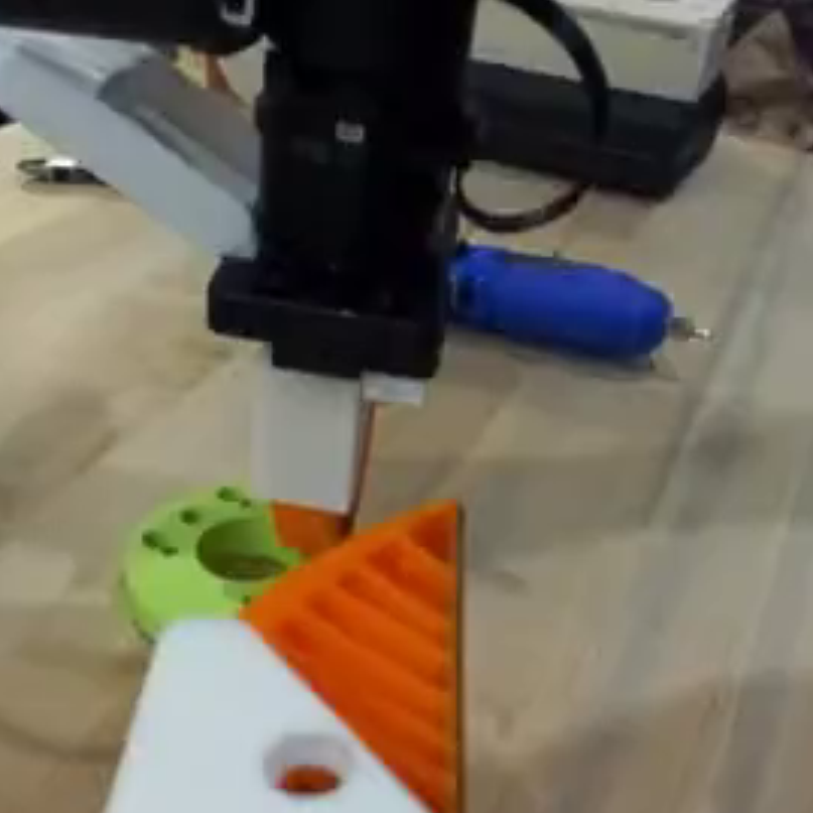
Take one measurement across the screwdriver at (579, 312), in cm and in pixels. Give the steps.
True span ≈ 4.6 cm
Endpoints: (573, 350), (588, 264)
Apparent span = √((588 - 573)² + (350 - 264)²) = 87 px
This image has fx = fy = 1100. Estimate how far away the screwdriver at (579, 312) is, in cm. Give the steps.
Depth = focal length × true span / apparent span = 1100 × 4.6 / 87 = 58.2 cm
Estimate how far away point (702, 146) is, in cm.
85.1
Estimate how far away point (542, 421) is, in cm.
53.7
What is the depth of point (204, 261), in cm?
64.9
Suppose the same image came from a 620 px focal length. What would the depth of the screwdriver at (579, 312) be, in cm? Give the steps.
Depth = focal length × true span / apparent span = 620 × 4.6 / 87 = 32.8 cm
